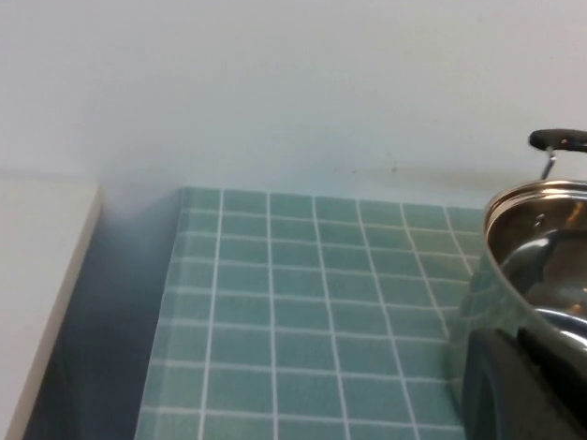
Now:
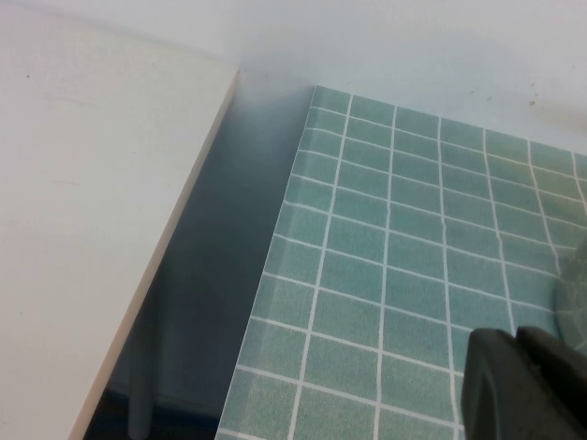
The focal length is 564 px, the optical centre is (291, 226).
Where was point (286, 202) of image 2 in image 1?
[161, 323]
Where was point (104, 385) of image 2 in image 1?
out of view
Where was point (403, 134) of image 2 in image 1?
[278, 220]
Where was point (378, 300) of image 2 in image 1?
[270, 411]
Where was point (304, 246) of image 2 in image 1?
[185, 369]
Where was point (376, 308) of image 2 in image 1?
[269, 420]
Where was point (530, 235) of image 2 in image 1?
[415, 302]
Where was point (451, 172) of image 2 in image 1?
[331, 251]
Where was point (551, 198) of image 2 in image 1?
[430, 258]
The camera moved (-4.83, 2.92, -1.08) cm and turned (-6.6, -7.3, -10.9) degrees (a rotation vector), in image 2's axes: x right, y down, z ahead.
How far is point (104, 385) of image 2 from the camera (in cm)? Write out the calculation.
Match in image 1: out of view, so can't triangulate
Estimated depth ≈ 34.9 cm
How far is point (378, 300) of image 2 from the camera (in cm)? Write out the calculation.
Match in image 1: (270, 411)
Lens distortion: small
Corrected for the turn = (270, 411) rotated by (6.6, 7.3, 10.9) degrees = (314, 341)
Disparity in x = 314 − 378 = -64 px
Pixels from centre = 314 − 291 = 23 px
Depth = (focal length × move right − pixels from centre × move ahead) ÷ disparity = (564 × (-4.83) − 23 × (-1.08)) ÷ (-64) = (-2724.12 − (-24.84)) ÷ (-64) = -2699.28 ÷ (-64) = 42.2 cm
